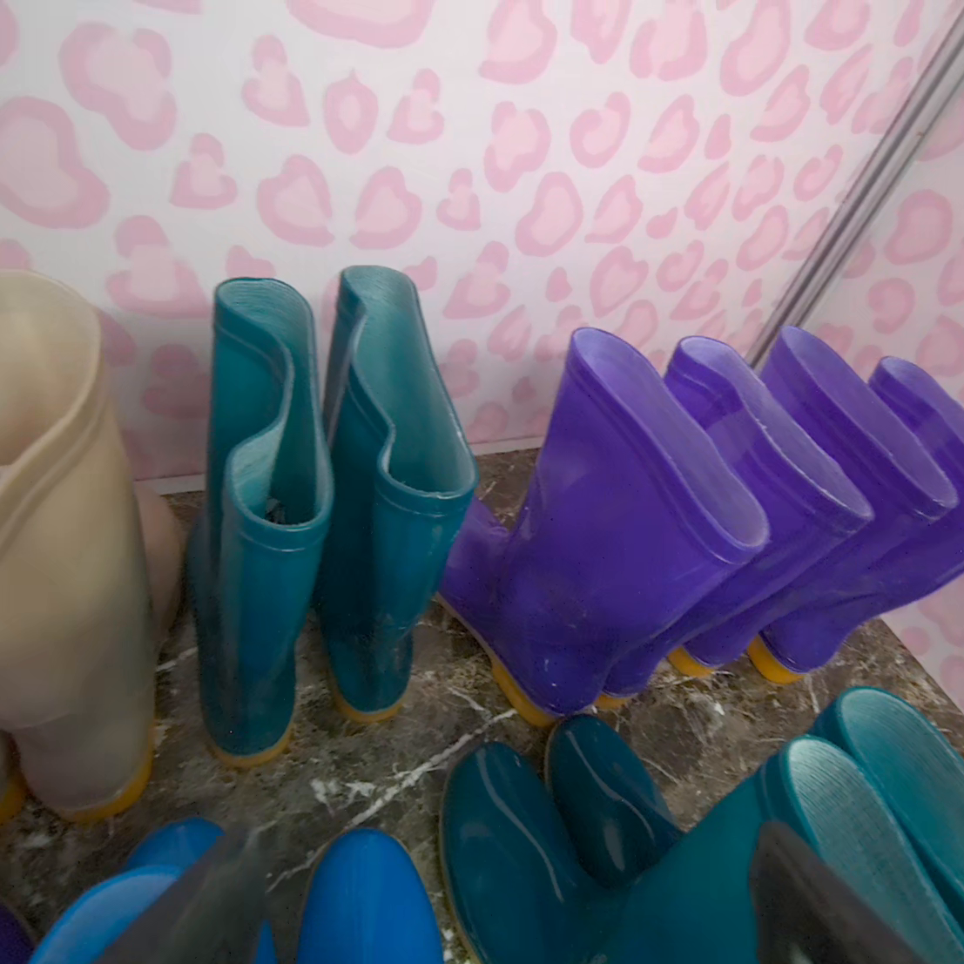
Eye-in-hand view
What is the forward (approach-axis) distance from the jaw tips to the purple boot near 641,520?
Still 0.227 m.

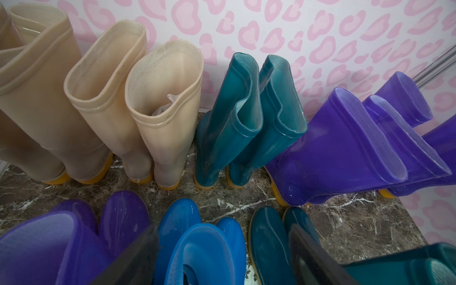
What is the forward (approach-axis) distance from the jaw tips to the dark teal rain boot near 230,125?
Still 0.127 m.

